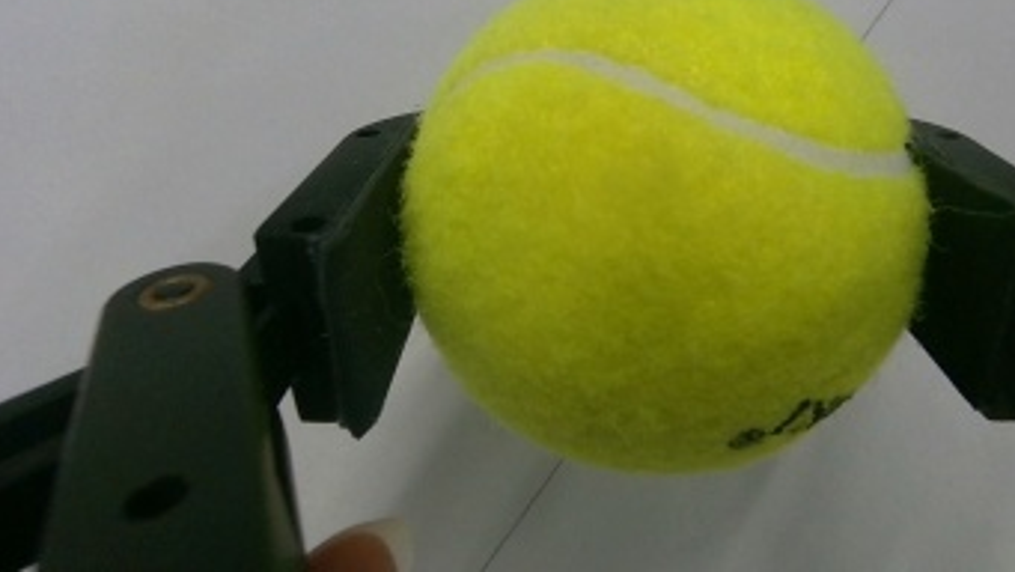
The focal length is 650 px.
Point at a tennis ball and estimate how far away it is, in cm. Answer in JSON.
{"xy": [665, 198], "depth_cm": 6.9}
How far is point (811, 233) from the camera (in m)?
0.070
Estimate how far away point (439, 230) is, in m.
0.080
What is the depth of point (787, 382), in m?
0.075
